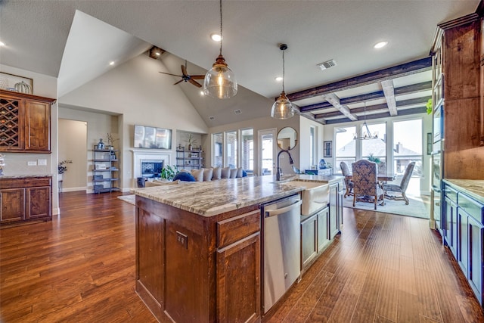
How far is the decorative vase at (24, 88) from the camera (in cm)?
354.7
